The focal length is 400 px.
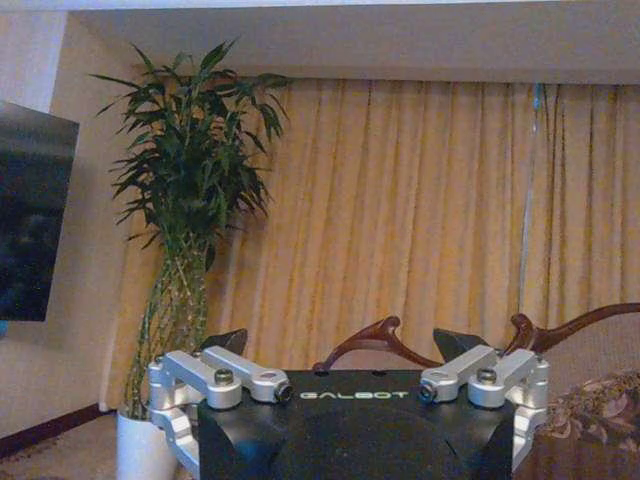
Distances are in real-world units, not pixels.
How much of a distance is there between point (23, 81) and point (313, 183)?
5.309ft

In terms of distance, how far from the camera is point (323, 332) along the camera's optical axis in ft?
7.817

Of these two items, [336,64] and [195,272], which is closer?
[195,272]

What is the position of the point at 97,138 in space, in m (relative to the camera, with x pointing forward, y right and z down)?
(2.299, -1.318, -0.629)

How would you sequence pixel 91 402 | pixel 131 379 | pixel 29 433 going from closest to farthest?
pixel 131 379 → pixel 29 433 → pixel 91 402

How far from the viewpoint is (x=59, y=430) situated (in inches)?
86.64

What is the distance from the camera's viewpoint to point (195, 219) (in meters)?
1.847

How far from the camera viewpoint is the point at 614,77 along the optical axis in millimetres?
2140

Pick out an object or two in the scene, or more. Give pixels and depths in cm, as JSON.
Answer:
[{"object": "tall plant", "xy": [190, 200], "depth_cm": 179.1}]

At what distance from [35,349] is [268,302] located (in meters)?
1.252

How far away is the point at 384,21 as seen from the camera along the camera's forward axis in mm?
1845

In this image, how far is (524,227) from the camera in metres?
2.238

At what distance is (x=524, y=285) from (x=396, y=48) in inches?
58.21

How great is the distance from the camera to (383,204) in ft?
7.878

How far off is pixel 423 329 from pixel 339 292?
0.535m

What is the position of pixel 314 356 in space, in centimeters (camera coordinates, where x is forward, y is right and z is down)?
(237.6, -4.1, 67.3)

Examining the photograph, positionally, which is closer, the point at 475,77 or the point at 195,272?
the point at 195,272

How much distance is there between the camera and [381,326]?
5.946 feet
